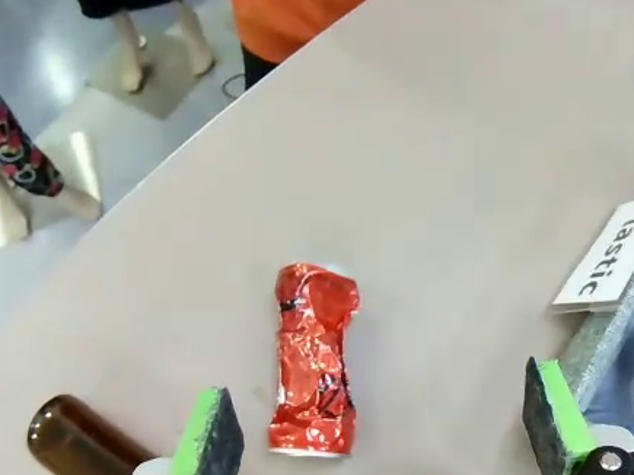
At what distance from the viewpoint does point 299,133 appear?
1.418 feet

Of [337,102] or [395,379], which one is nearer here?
[395,379]

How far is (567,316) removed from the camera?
1.177 ft

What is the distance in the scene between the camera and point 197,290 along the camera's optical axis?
0.38 m

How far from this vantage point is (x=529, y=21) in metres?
0.48

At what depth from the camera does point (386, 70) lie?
0.46m

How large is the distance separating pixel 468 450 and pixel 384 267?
14.4 centimetres

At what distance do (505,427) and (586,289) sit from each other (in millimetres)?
111

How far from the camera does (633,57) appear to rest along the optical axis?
46.4 cm

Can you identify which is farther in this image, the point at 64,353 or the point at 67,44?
the point at 67,44

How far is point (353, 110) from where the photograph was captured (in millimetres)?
440

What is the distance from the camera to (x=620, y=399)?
1.060ft

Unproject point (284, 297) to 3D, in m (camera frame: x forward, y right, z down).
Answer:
(0.338, -0.021, 0.039)

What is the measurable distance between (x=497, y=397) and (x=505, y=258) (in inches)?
4.13

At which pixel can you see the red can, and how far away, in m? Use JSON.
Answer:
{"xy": [315, 360], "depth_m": 0.314}

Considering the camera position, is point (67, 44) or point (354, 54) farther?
point (67, 44)

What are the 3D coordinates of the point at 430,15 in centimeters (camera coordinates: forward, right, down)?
(48.8, 11.0, -22.3)

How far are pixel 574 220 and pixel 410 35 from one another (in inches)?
9.15
